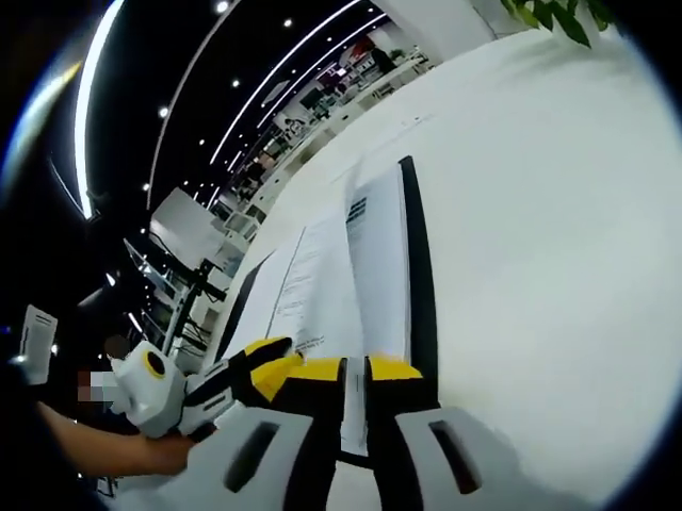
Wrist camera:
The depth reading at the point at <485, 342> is 0.094 m.
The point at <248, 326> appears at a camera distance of 0.321 m.
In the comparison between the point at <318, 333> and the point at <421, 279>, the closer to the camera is the point at <421, 279>.
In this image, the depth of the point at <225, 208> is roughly 5.052 m.
